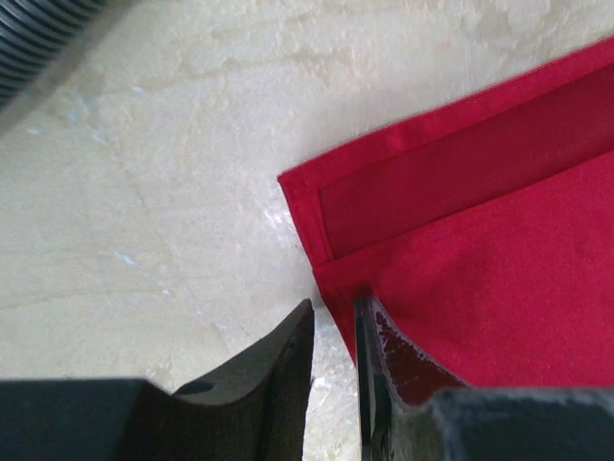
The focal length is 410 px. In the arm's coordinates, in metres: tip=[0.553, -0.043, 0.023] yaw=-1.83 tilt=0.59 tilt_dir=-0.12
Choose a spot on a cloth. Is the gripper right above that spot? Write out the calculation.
Cloth: pixel (540, 216)
Going straight down, the gripper lands at: (342, 299)
Error right in the picture: about 0.068 m
Error up in the picture: about 0.032 m
Picture right, in the arm's axes = (cos(yaw), sin(yaw)) = (cos(-1.83), sin(-1.83)) = (-0.256, -0.967)
Picture up, in the arm's axes = (-sin(yaw), cos(yaw)) = (0.967, -0.256)
Move = error right * picture right + error up * picture up = 0.068 * (-0.256, -0.967) + 0.032 * (0.967, -0.256) = (0.014, -0.074) m
New position = tip + move = (0.553, -0.043) + (0.014, -0.074) = (0.567, -0.117) m
Distance to move = sqrt(0.014^2 + (-0.074)^2) = 0.075 m
Lined up (within 0.02 m)? 0.075 >= 0.02, so no
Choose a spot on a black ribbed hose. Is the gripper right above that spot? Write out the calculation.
Black ribbed hose: pixel (10, 34)
Going straight down, the gripper lands at: (342, 299)
Error right in the picture: about -0.087 m
Error up in the picture: about 0.086 m
Picture right, in the arm's axes = (cos(yaw), sin(yaw)) = (cos(-1.83), sin(-1.83)) = (-0.256, -0.967)
Picture up, in the arm's axes = (-sin(yaw), cos(yaw)) = (0.967, -0.256)
Move = error right * picture right + error up * picture up = -0.087 * (-0.256, -0.967) + 0.086 * (0.967, -0.256) = (0.105, 0.062) m
New position = tip + move = (0.553, -0.043) + (0.105, 0.062) = (0.658, 0.019) m
Distance to move = sqrt(0.105^2 + 0.062^2) = 0.122 m
Lined up (within 0.02 m)? 0.122 >= 0.02, so no
